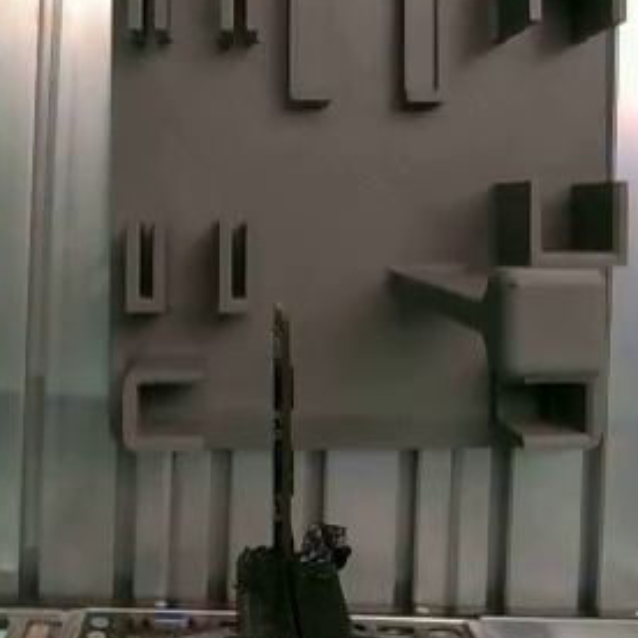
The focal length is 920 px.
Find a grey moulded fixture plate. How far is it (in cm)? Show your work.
Location: (364, 116)
Opposite edges: (112, 188), (622, 188)
Size in the image = 622 - 112 = 510 px
True size ≈ 19.9 cm
Distance = focal length × true size / size in the image = 920 × 19.9 / 510 = 35.9 cm
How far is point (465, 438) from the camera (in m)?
0.380
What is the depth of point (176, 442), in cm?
33.9
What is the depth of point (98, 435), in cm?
37.9
